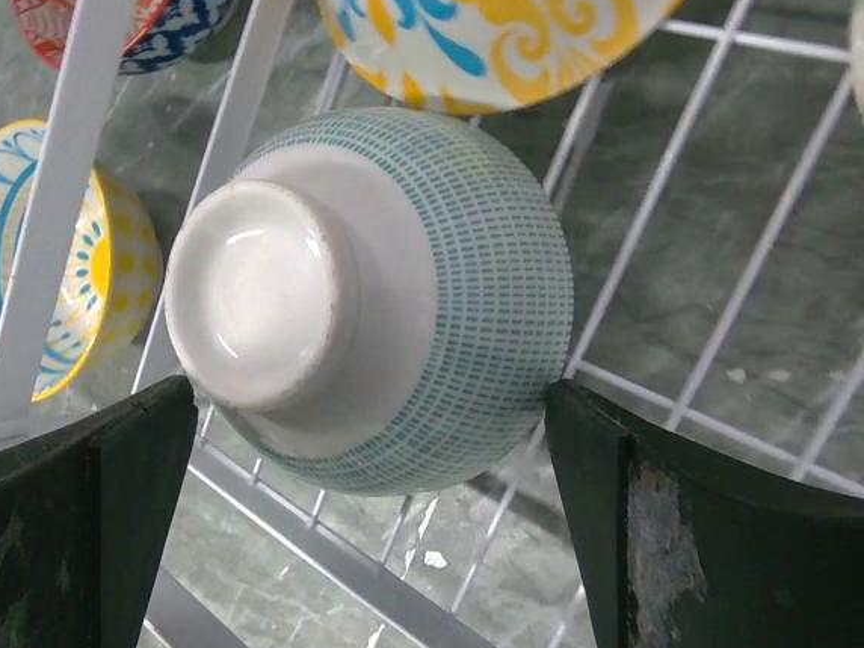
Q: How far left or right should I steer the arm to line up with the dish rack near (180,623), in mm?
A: Left 46 mm.
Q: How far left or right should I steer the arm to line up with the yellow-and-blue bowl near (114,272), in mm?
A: Left 105 mm.
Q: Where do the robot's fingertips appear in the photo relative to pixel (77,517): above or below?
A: Above.
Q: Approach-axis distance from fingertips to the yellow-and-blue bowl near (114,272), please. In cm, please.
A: 7.6 cm.
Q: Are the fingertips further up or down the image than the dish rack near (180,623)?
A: Up.
